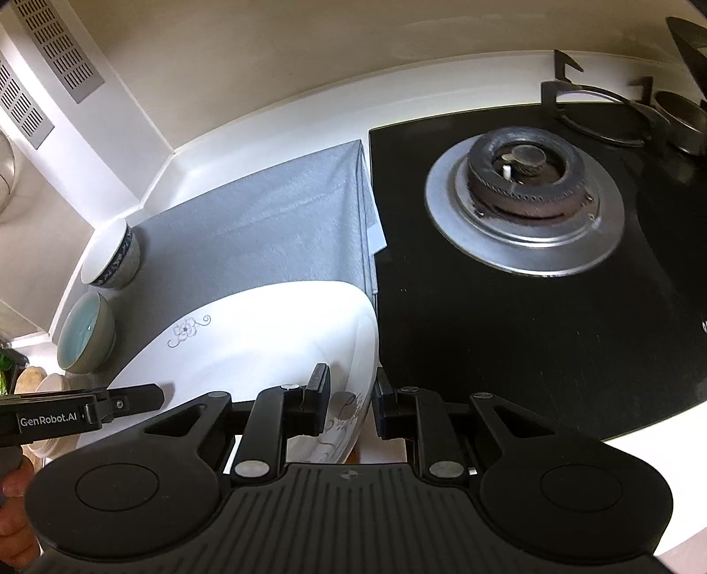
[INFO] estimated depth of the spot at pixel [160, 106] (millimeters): 452
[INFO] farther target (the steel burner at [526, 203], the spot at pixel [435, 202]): spot at pixel [435, 202]
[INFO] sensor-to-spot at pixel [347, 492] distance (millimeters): 52
